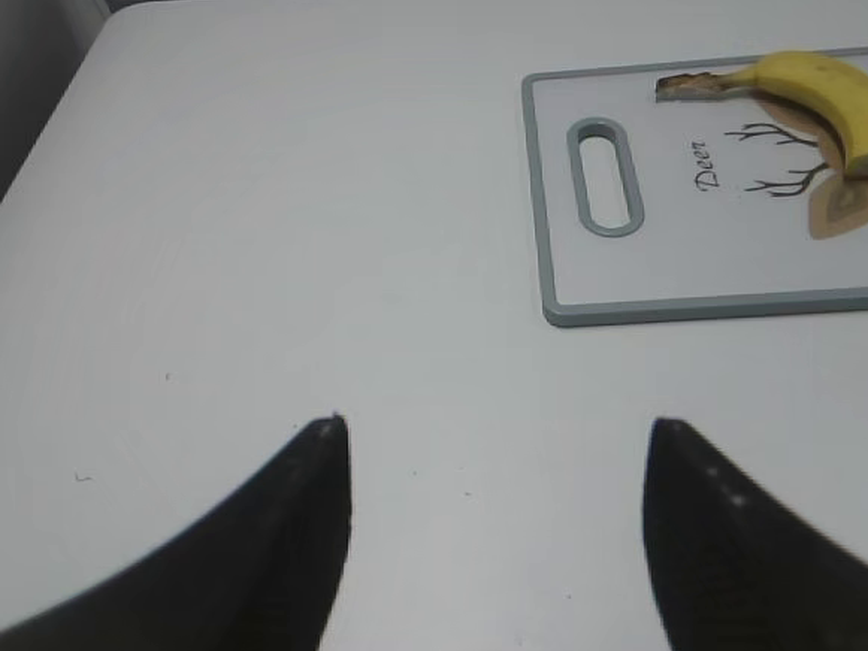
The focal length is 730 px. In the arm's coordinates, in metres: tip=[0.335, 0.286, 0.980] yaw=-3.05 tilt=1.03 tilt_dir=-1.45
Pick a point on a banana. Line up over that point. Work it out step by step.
Banana: at (864, 114)
Where the gripper would land: below the image
Error right in the image ≈ 0.220 m
Error up in the image ≈ 0.310 m
Image right, in the arm's axes = (cos(yaw), sin(yaw)) = (cos(-3.05), sin(-3.05)) = (-0.996, -0.091)
Image up, in the arm's axes = (-sin(yaw), cos(yaw)) = (0.091, -0.996)
Move = error right · image right + error up · image up = 0.220 · (-0.996, -0.091) + 0.310 · (0.091, -0.996) = (-0.191, -0.329) m
New position = tip + move = (0.335, 0.286) + (-0.191, -0.329) = (0.144, -0.043) m
Length of the move = √((-0.191)² + (-0.329)²) = 0.380 m
Lined up before moving (within 0.02 m)? 0.380 ≥ 0.02, so no
